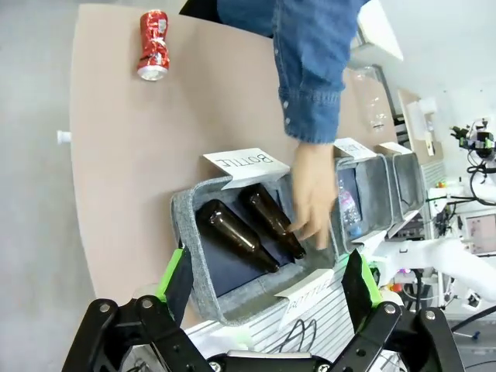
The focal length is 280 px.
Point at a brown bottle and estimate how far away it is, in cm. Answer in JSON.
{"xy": [215, 218], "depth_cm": 43.4}
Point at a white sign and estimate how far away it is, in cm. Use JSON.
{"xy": [250, 166], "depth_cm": 47.0}
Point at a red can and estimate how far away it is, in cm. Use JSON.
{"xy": [153, 22], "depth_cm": 39.1}
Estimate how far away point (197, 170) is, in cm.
48.4
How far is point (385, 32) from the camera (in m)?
1.362
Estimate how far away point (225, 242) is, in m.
0.467
